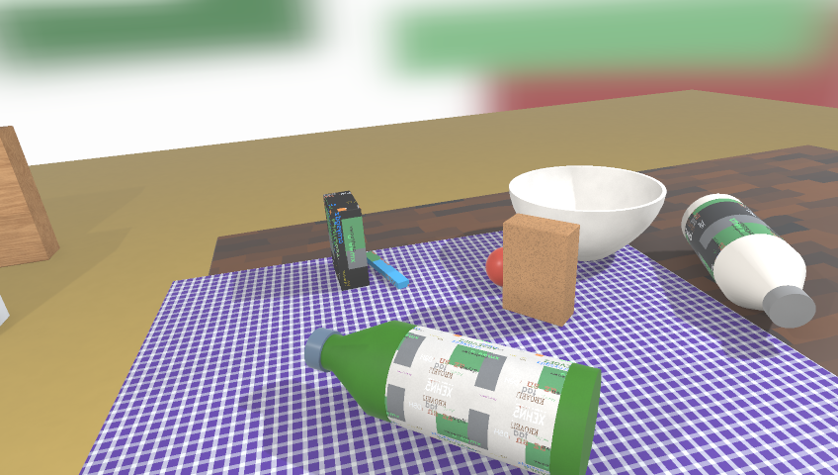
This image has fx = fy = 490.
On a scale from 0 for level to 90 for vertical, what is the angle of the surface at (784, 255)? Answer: 32°
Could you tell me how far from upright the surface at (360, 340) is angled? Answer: 57°
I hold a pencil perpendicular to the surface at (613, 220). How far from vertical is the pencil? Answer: 79°
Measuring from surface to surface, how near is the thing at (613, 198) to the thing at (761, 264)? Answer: 3.2cm
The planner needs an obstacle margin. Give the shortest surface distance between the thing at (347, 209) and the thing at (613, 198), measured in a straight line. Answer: 16.3cm
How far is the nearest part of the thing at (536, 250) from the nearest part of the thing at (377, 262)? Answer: 10.3cm
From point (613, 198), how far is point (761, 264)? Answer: 20.7cm
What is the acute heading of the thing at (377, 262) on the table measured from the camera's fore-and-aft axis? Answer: 29°
